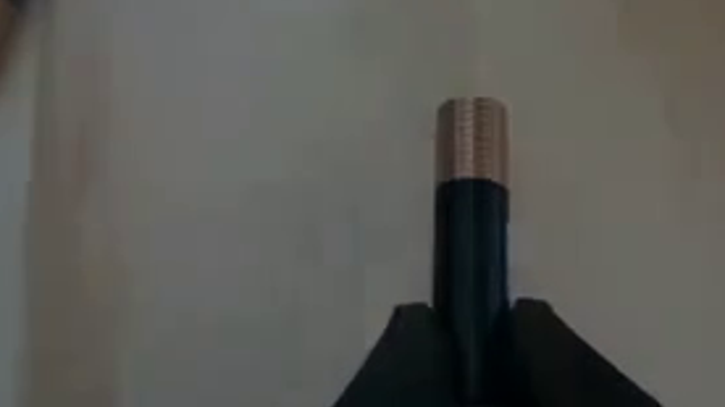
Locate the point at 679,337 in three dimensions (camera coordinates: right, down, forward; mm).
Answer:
(50, 21, 134)

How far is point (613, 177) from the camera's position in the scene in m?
0.144

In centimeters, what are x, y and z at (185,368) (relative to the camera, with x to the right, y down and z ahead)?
(-2.6, 2.4, 12.4)

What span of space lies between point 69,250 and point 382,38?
6.3 cm

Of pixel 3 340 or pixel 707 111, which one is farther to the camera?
pixel 707 111

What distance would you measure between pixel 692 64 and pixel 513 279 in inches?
2.18

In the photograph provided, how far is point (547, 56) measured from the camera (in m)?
0.152

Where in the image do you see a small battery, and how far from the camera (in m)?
(474, 219), 0.110 m

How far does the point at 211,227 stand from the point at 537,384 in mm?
67

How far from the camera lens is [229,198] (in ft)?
0.444

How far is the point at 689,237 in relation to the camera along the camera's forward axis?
5.55 inches

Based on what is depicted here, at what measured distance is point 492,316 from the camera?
0.102 m

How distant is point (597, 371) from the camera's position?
8.4 centimetres

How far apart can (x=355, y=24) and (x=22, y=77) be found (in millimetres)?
56

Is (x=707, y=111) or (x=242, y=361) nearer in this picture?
(x=242, y=361)

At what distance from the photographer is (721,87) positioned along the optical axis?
15.3 cm

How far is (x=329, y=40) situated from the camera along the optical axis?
0.487 feet
